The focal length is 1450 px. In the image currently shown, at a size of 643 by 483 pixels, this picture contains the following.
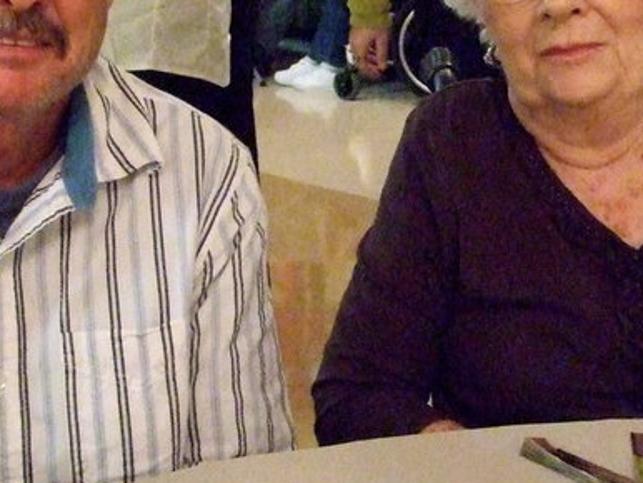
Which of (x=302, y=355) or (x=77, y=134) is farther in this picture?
(x=302, y=355)

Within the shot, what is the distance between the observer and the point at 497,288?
61.9 inches

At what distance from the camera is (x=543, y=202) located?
1.59 m

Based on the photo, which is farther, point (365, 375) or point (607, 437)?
point (365, 375)

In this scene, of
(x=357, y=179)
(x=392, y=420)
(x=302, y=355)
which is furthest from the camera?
(x=357, y=179)

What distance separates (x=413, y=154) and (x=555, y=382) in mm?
306

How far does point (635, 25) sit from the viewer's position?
1.62 metres

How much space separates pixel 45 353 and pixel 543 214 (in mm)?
578

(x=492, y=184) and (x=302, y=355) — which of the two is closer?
(x=492, y=184)

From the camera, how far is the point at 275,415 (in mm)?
1428

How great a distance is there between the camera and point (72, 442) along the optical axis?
133 cm

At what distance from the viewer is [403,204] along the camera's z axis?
5.33 ft

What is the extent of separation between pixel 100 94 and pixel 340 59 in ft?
16.2

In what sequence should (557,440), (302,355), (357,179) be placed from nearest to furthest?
(557,440) < (302,355) < (357,179)

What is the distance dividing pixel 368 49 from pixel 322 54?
148 inches

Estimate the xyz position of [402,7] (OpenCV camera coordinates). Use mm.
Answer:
(327, -946, 5841)

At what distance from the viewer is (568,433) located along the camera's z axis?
1.20 m

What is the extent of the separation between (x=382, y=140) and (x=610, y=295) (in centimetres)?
373

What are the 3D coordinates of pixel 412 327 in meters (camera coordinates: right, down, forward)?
(0.10, 0.09, 1.59)

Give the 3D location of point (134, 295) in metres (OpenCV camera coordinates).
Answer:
(-0.17, 0.05, 1.34)

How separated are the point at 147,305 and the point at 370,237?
376 mm

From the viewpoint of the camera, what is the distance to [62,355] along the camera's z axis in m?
1.32

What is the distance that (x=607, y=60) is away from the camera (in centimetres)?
160
